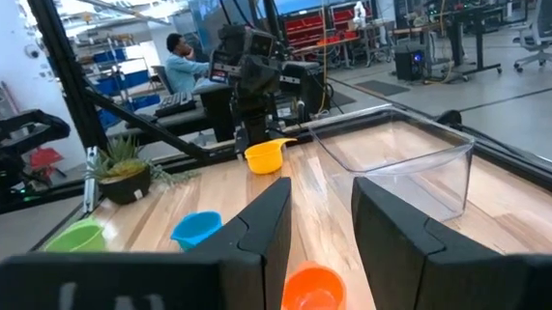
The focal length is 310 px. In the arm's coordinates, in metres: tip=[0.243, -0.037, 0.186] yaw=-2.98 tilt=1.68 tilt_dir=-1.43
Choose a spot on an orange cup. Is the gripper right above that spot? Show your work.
Orange cup: pixel (313, 291)
Where the gripper would land: below the image
Offset right in the image ≈ -0.026 m
Offset up in the image ≈ 0.157 m
Image right, in the arm's axes = (cos(yaw), sin(yaw)) = (cos(-2.98), sin(-2.98)) = (-0.987, -0.161)
Image up, in the arm's axes = (-sin(yaw), cos(yaw)) = (0.161, -0.987)
Move = offset right × image right + offset up × image up = -0.026 × (-0.987, -0.161) + 0.157 × (0.161, -0.987) = (0.051, -0.151) m
New position = tip + move = (0.243, -0.037) + (0.051, -0.151) = (0.294, -0.188) m
Length of the move = √(0.051² + (-0.151)²) = 0.159 m
Lined up (within 0.02 m)? 0.159 ≥ 0.02, so no
